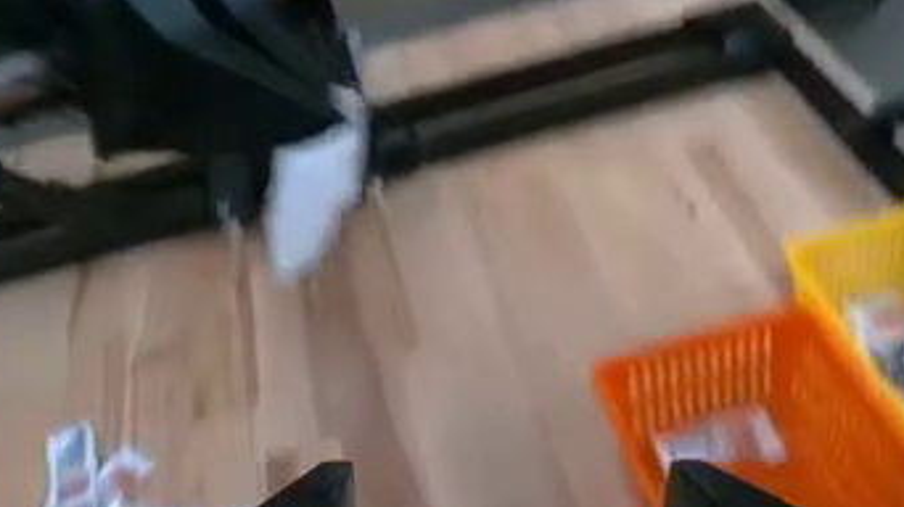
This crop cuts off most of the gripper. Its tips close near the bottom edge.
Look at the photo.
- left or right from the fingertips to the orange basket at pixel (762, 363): right
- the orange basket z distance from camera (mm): 436
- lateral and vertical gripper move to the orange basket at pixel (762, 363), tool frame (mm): right: 154; down: 104
